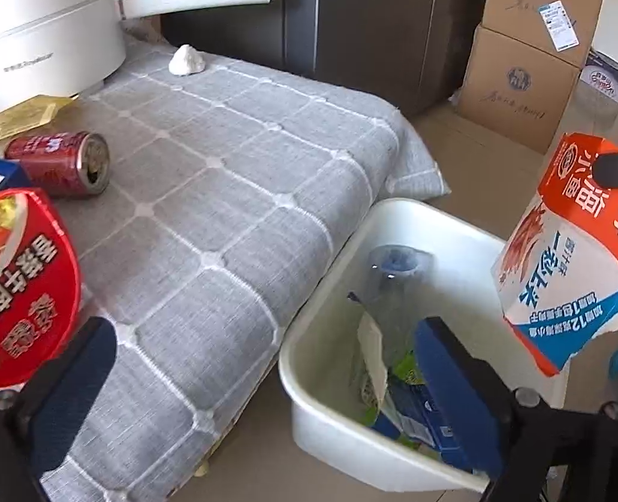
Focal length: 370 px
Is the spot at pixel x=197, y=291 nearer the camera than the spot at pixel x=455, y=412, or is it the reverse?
The spot at pixel x=455, y=412
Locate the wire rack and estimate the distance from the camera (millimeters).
Wire rack not found
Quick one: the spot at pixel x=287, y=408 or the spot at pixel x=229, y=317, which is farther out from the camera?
The spot at pixel x=287, y=408
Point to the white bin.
x=406, y=225
